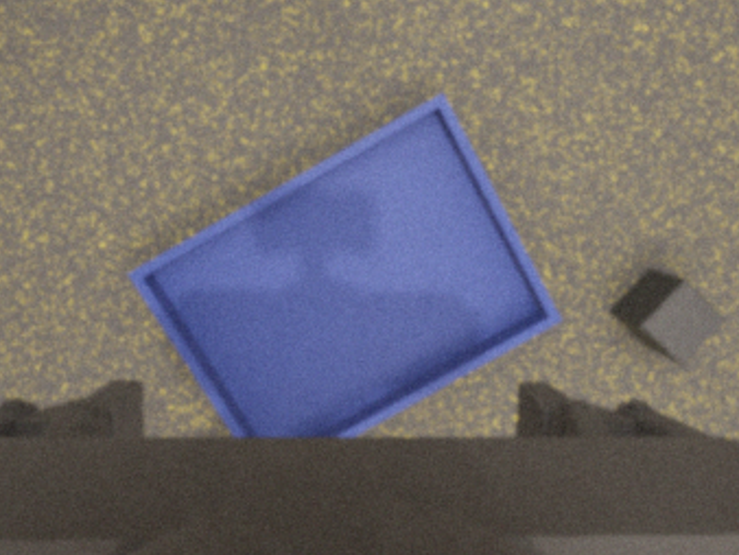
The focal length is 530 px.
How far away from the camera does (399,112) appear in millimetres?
302

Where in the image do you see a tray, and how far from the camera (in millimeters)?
(350, 287), 318 millimeters

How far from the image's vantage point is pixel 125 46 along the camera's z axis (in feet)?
0.929

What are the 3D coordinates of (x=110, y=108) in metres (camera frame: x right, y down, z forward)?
(-0.147, -0.096, 0.289)

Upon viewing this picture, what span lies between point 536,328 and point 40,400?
30.1 cm

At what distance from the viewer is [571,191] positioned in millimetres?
320

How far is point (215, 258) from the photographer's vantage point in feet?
1.012

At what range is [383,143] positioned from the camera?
0.302 m

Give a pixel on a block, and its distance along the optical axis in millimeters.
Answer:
[667,315], 302 millimeters

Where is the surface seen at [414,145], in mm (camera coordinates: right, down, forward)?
(26, -78, 304)

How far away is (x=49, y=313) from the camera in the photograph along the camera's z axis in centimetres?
31.1

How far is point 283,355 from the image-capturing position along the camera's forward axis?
0.324 metres

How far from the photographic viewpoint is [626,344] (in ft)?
1.125
